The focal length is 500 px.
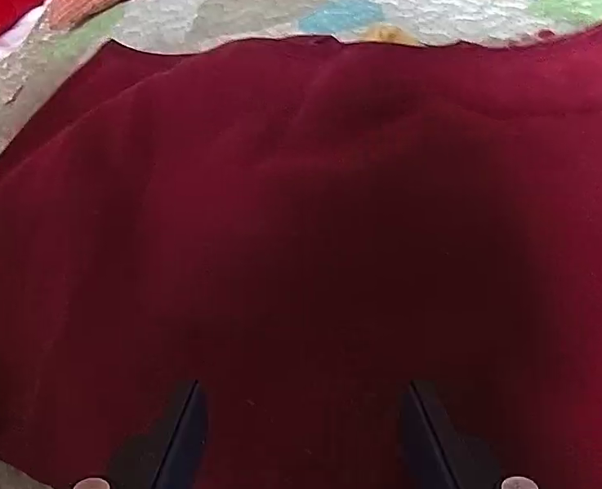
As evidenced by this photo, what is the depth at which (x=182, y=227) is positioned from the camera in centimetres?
19.4

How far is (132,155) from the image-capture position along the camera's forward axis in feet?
0.740

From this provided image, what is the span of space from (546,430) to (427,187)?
0.307 ft

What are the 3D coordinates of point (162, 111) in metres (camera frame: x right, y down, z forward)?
(-0.068, -0.067, 0.239)

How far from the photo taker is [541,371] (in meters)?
0.133

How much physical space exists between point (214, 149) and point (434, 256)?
10.9cm

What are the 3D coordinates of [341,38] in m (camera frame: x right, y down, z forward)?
(0.026, -0.132, 0.303)

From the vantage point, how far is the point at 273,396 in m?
0.154

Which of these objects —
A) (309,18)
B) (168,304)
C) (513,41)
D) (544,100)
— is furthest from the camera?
(309,18)

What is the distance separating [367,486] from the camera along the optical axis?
134 mm

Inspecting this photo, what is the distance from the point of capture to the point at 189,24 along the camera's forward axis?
0.364 m

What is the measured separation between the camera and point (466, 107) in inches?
8.29

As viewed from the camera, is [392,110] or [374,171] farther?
[392,110]

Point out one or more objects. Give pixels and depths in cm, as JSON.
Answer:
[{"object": "garment", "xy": [358, 242], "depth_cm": 17.1}]

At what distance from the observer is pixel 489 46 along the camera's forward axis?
0.878ft

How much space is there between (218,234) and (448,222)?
0.276 feet

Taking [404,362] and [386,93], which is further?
[386,93]

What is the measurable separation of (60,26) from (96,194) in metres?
0.307
